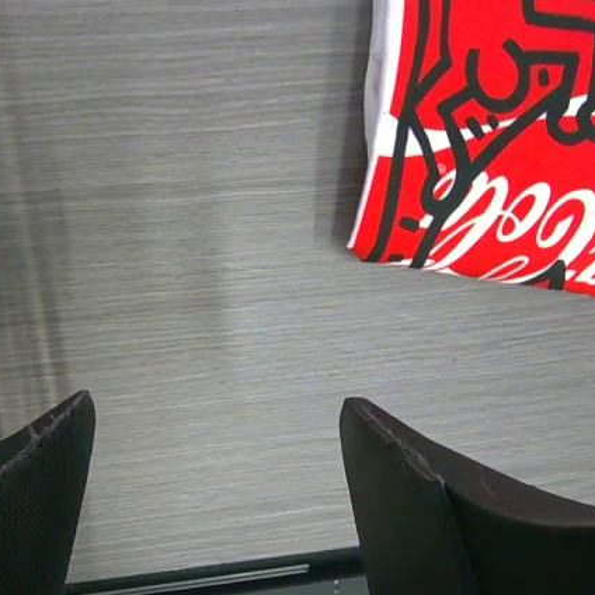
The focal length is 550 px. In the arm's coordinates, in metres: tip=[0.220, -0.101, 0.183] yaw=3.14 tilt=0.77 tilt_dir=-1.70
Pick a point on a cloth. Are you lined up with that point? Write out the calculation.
Cloth: at (524, 119)
Spot straight below the gripper: (187, 338)
Error right in the image ≈ 0.180 m
Error up in the image ≈ 0.119 m
Image right, in the arm's axes = (cos(yaw), sin(yaw)) = (cos(3.14), sin(3.14)) = (-1.000, 0.002)
Image up, in the arm's axes = (-sin(yaw), cos(yaw)) = (-0.002, -1.000)
Move = error right × image right + error up × image up = 0.180 × (-1.000, 0.002) + 0.119 × (-0.002, -1.000) = (-0.180, -0.119) m
New position = tip + move = (0.220, -0.101) + (-0.180, -0.119) = (0.040, -0.220) m
Length of the move = √((-0.180)² + (-0.119)²) = 0.216 m
Lined up (within 0.02 m)? 0.216 ≥ 0.02, so no
